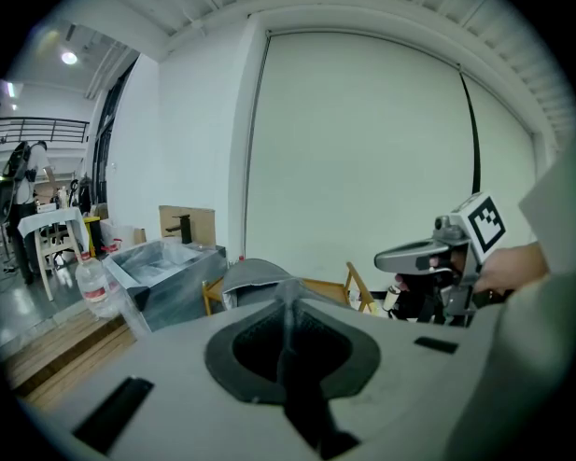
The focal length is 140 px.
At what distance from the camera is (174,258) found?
2.363 feet

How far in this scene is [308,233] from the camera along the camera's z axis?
86.0 centimetres

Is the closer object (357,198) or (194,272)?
(194,272)

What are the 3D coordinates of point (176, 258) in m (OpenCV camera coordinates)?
(-0.670, 0.170, 0.712)

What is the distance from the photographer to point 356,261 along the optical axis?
0.850 meters

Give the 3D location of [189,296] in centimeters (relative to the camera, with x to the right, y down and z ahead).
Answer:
(-42.5, 29.0, 50.8)

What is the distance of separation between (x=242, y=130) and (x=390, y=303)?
4.912 ft

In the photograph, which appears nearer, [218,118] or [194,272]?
[194,272]

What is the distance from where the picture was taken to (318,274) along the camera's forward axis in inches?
35.66

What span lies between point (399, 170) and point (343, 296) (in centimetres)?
80.1

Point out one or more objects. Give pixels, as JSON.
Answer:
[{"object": "grey slipper", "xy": [256, 271]}]

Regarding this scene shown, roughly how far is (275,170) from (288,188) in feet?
0.439

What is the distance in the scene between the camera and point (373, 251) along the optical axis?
81.9cm

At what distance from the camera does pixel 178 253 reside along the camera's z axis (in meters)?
0.699

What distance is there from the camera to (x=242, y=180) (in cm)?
82.0

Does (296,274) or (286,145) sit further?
(296,274)

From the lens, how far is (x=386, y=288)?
2.805 ft

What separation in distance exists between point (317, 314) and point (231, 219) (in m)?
0.786
